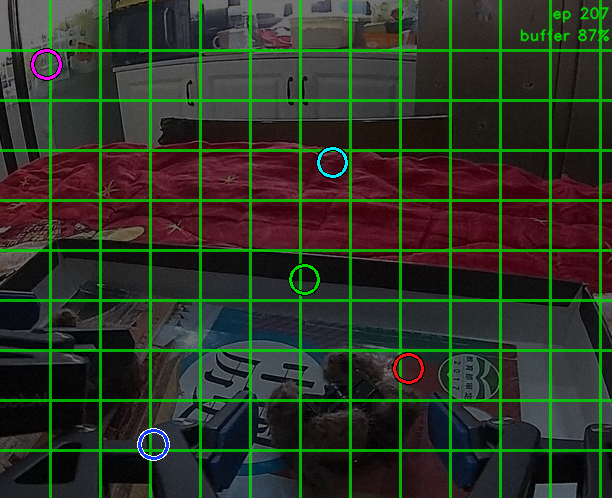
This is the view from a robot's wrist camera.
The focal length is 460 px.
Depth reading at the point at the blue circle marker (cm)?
8.0
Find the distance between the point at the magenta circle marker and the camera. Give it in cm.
168.4
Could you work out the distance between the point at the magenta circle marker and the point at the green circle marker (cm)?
204.9
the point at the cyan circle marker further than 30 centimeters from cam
Yep.
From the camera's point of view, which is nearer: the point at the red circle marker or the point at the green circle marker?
point at the red circle marker
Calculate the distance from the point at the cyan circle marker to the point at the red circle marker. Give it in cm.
28.5
